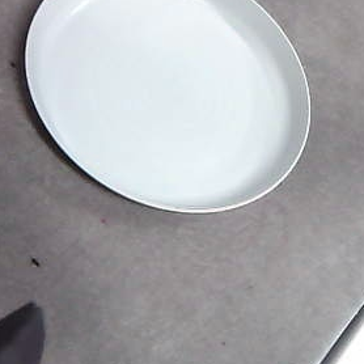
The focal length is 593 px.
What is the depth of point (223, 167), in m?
0.38
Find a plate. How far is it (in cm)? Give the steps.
Pixel: (167, 81)
Opposite edges: (33, 17), (301, 152)
Size in the image = √((301 − 33)² + (152 − 17)²) = 300 px
True size ≈ 18.8 cm
Distance = focal length × true size / size in the image = 593 × 18.8 / 300 = 37.2 cm
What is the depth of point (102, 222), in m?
0.34
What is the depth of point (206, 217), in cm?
36.7
